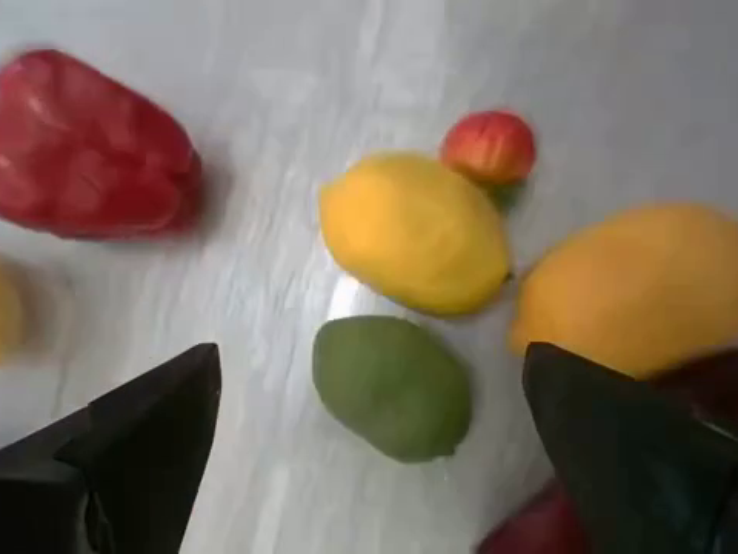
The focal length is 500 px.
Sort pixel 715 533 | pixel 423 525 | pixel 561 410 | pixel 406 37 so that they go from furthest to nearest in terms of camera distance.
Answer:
pixel 406 37, pixel 423 525, pixel 561 410, pixel 715 533

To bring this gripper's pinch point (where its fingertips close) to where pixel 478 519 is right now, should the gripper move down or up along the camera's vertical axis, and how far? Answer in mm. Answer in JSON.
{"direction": "down", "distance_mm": 72}

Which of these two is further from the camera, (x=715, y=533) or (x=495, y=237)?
(x=495, y=237)

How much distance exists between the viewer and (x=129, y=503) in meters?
0.07

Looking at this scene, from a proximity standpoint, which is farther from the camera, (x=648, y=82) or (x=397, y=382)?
(x=648, y=82)

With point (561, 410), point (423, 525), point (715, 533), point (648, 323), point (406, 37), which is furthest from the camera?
point (406, 37)

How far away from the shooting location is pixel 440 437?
0.538 feet

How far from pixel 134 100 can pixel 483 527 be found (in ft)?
0.68

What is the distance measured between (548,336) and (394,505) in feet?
0.31

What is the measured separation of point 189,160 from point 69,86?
0.05 meters

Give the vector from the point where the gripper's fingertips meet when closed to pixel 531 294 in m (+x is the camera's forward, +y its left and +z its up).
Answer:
(0.053, -0.051, 0.014)

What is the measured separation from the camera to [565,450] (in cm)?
9.4

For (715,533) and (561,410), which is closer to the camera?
(715,533)

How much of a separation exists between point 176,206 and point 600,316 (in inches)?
6.03

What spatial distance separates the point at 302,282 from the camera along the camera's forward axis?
21.0 centimetres

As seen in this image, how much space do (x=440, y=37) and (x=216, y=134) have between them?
107mm

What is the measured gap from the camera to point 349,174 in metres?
0.17

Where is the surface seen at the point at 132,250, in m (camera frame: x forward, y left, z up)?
(0.222, 0.110, 0.012)

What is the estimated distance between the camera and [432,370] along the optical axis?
165mm

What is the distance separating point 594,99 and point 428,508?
0.569ft

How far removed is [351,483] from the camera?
0.20 m

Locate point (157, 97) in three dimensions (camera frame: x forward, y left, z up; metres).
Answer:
(0.229, 0.101, 0.085)

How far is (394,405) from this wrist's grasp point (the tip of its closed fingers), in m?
0.05

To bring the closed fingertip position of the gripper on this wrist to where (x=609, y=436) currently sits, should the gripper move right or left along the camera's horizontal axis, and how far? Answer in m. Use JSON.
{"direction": "right", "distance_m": 0.038}

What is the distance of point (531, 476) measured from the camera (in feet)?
0.63

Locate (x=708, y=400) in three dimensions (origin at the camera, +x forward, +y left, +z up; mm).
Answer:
(157, -102, -37)

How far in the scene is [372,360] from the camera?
0.16m
